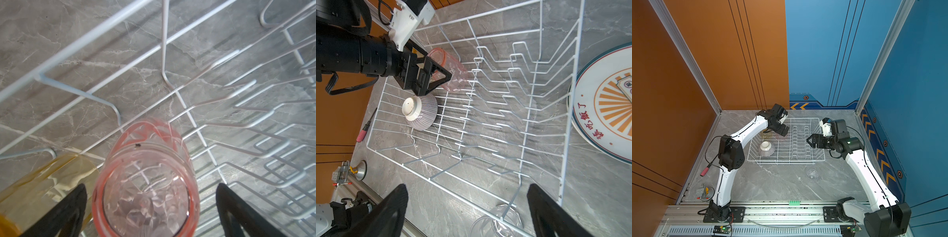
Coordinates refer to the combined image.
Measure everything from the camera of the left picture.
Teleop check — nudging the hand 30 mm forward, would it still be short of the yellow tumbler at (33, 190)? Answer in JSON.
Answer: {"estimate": false}
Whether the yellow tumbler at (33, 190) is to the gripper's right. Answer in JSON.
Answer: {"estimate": false}
